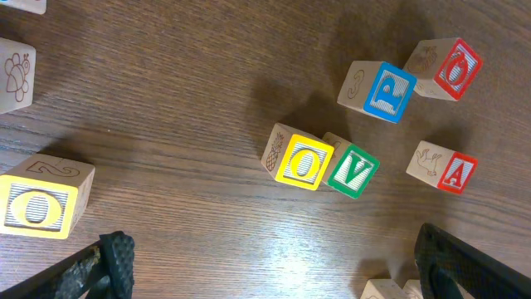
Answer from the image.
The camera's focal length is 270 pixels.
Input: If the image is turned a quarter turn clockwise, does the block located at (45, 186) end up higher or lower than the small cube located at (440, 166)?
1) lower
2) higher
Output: 2
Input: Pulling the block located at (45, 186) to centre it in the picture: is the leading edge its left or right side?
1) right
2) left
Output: 1
